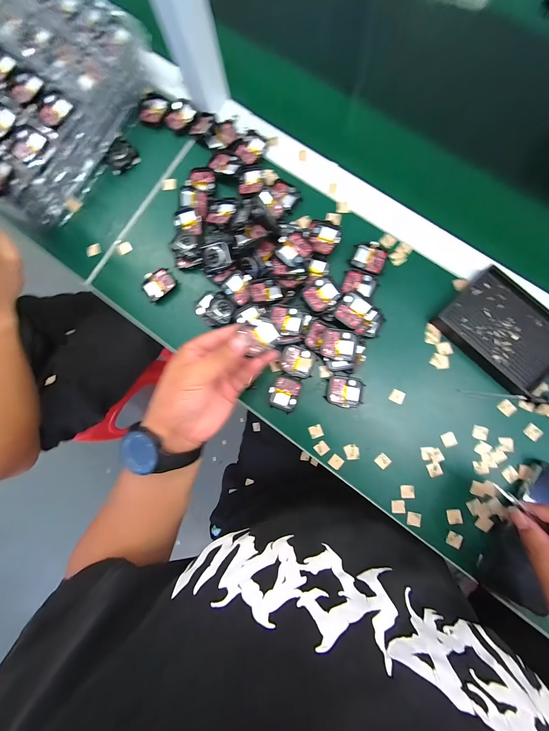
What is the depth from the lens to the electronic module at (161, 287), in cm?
36.2
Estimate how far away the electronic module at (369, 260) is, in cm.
33.9
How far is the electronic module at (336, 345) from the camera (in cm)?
31.8
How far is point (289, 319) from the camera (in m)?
0.32
